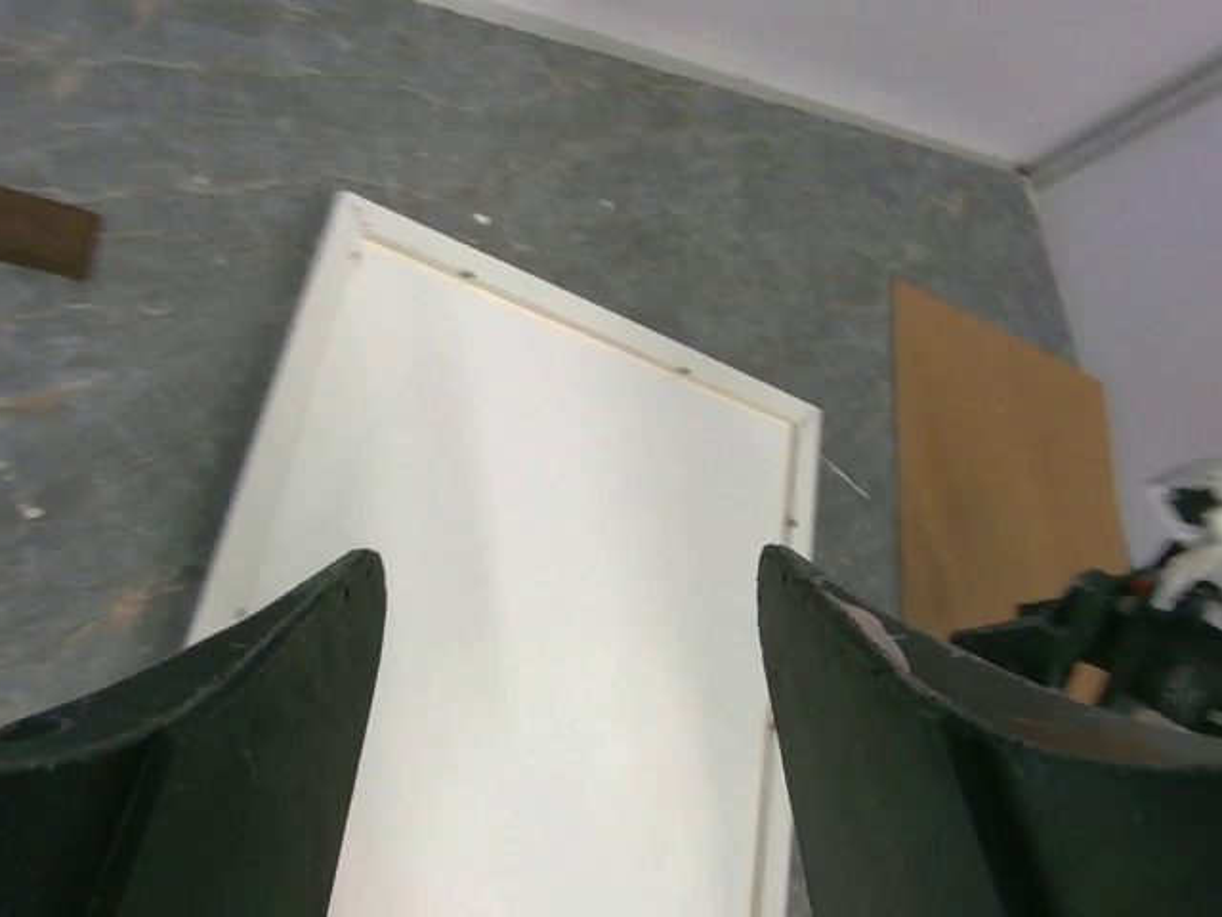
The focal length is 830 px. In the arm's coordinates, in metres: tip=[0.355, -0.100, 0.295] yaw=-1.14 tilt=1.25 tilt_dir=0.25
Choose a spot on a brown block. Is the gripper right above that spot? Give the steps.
Brown block: pixel (0, 224)
Spot straight below the gripper: (289, 674)
Gap right in the image ≈ -0.146 m
Gap up in the image ≈ 0.186 m
Image right, in the arm's axes = (cos(yaw), sin(yaw)) = (cos(-1.14), sin(-1.14)) = (0.418, -0.909)
Image up, in the arm's axes = (-sin(yaw), cos(yaw)) = (0.909, 0.418)
Move = gap right × image right + gap up × image up = -0.146 × (0.418, -0.909) + 0.186 × (0.909, 0.418) = (0.108, 0.210) m
New position = tip + move = (0.355, -0.100) + (0.108, 0.210) = (0.463, 0.110) m
Length of the move = √(0.108² + 0.210²) = 0.236 m
Lined up (within 0.02 m)? 0.236 ≥ 0.02, so no
